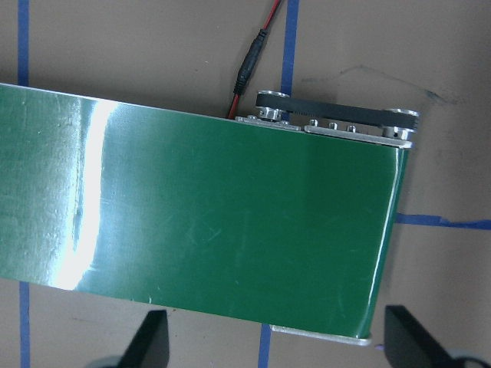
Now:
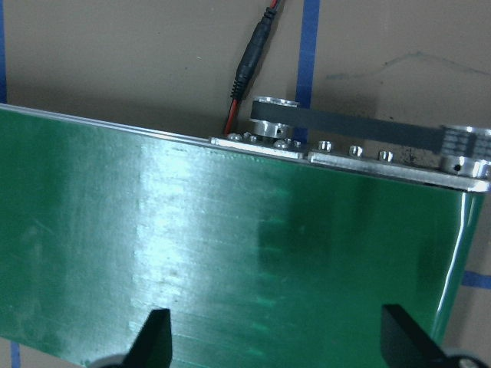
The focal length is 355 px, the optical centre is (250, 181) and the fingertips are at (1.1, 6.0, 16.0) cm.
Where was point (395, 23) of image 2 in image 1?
[346, 45]
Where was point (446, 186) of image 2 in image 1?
[388, 145]
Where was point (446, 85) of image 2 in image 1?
[379, 87]
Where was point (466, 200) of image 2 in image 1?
[398, 153]
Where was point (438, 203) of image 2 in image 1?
[384, 155]
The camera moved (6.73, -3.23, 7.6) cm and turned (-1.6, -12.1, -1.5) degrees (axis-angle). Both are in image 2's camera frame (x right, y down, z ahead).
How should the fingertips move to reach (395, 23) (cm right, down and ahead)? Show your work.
Match in image 1: (346, 45)
Lens distortion: small
Corrected for the turn = (346, 45) rotated by (1.6, 12.1, 1.5) degrees = (439, 25)
Parallax in x = 439 - 395 = 44 px
Pixels from centre = 439 - 250 = 189 px
Depth = (focal length * move right - pixels from centre * move ahead) / parallax = (355 * 6.73 - 189 * 7.6) / 44 = (2389.15 - 1436.4) / 44 = 952.75 / 44 = 21.7 cm
Right of the camera = (x - centre x) * depth / focal length = (395 - 250) * 21.7 / 355 = 8.9 cm
Down from the camera = (y - centre y) * depth / focal length = (23 - 181) * 21.7 / 355 = -9.7 cm
Offset = (right, down, depth) - fingertips = (8.9, -9.7, 21.7) - (1.1, 6.0, 16.0) = (7.8, -15.7, 5.7) cm
Between the fingers? no
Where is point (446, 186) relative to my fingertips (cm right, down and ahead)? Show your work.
Match in image 1: (388, 145)
Lens distortion: small
Corrected for the turn = (388, 145) rotated by (1.6, 12.1, 1.5) degrees = (485, 135)
Parallax in y = 135 - 186 = -51 px
Pixels from centre = 135 - 181 = -46 px
Depth = (focal length * move down - pixels from centre * move ahead) / parallax = (355 * (-3.23) - (-46) * 7.6) / (-51) = (-1146.65 - (-349.6)) / (-51) = -797.05 / (-51) = 15.6 cm
Right of the camera = (x - centre x) * depth / focal length = (446 - 250) * 15.6 / 355 = 8.6 cm
Down from the camera = (y - centre y) * depth / focal length = (186 - 181) * 15.6 / 355 = 0.2 cm
Offset = (right, down, depth) - fingertips = (8.6, 0.2, 15.6) - (1.1, 6.0, 16.0) = (7.5, -5.8, -0.4) cm
Between the fingers? no
